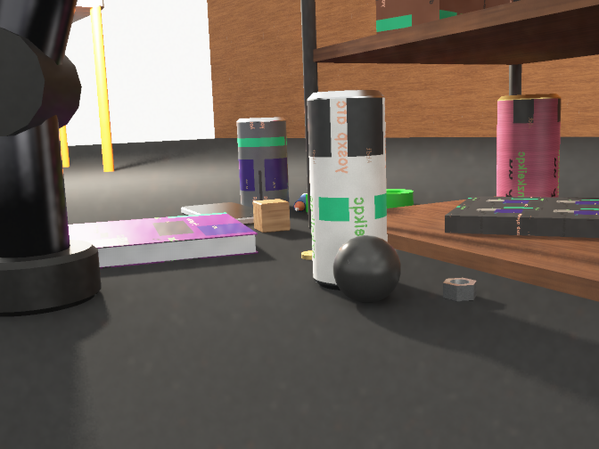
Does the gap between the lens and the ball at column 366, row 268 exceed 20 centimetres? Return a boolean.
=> True
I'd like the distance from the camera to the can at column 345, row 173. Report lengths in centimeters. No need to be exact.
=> About 42 centimetres
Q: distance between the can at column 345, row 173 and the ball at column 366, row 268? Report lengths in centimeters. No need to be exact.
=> About 7 centimetres
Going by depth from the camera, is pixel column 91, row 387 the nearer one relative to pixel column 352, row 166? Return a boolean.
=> True
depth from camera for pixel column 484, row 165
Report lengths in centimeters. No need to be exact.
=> About 149 centimetres
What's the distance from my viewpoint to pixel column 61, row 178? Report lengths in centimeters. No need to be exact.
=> About 43 centimetres
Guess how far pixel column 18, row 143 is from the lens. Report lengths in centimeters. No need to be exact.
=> About 41 centimetres
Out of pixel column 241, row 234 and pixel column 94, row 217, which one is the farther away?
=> Pixel column 94, row 217
